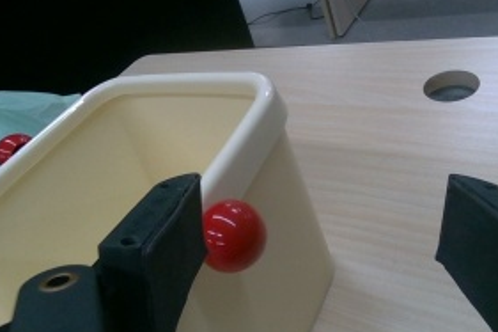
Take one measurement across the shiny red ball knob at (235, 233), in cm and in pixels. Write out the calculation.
Actual size ~ 2.1 cm
Opposite edges: (235, 201), (235, 270)
Size in pixels = 270 - 201 = 69 px
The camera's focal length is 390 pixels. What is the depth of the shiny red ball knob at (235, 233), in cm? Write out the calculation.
Distance = focal length * actual size / size in pixels = 390 * 2.1 / 69 = 11.9 cm
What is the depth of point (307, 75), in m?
0.46
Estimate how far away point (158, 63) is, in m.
0.64
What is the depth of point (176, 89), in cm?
22.6
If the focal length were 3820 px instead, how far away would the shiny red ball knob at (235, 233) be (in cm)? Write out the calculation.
Distance = focal length * actual size / size in pixels = 3820 * 2.1 / 69 = 116.3 cm
